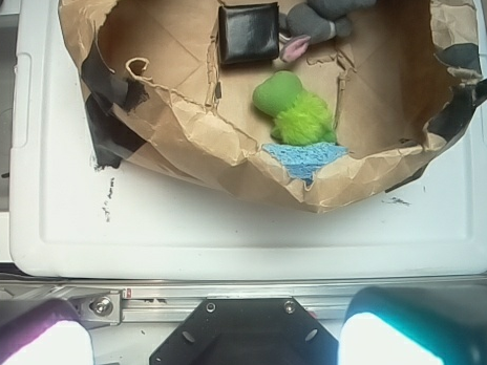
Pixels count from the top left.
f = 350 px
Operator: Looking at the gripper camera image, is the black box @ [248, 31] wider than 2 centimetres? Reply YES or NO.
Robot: YES
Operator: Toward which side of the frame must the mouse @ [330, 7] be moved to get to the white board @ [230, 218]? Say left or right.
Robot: left
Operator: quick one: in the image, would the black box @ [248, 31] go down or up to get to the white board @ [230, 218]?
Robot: down
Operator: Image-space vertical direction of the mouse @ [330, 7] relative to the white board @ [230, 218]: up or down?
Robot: up
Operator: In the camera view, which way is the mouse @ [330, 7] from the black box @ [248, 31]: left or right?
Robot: right
